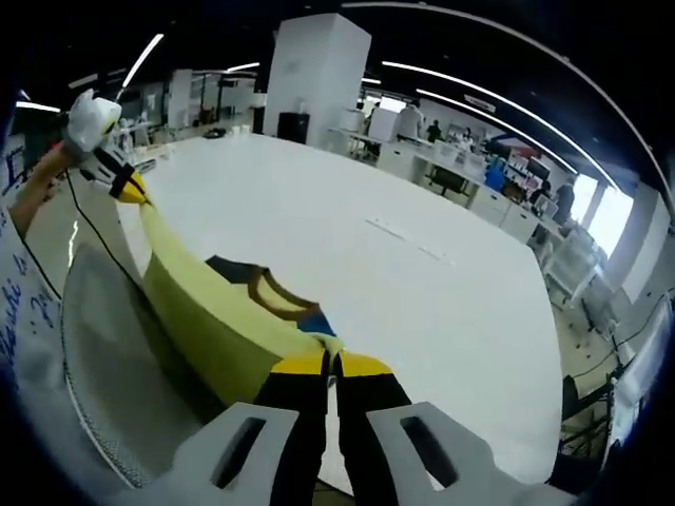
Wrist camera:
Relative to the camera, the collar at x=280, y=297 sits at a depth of 37.3 cm.
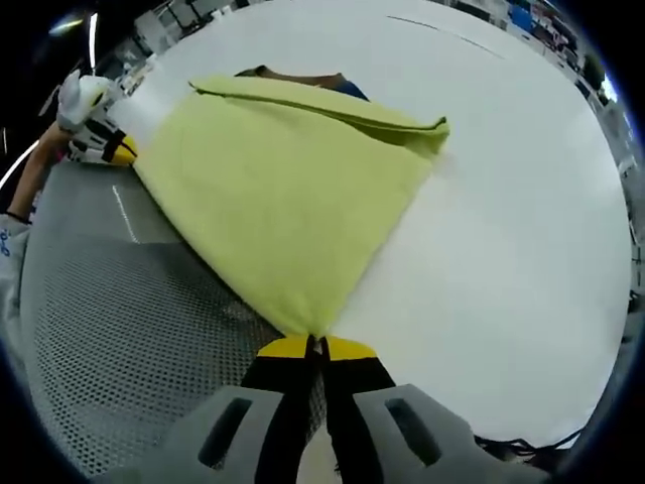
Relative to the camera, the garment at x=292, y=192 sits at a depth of 14.2 cm.
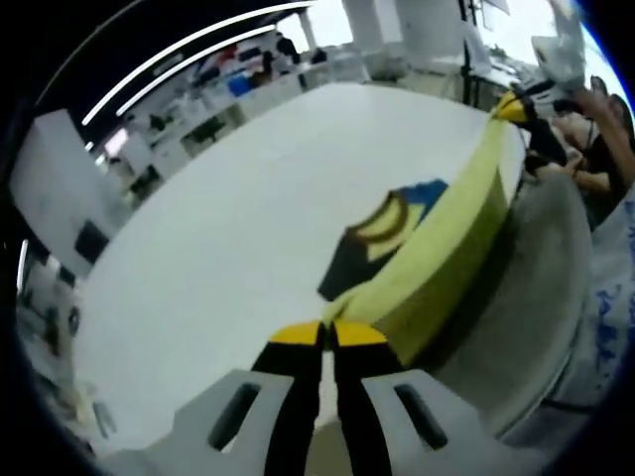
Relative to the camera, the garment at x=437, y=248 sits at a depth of 14.2 cm.
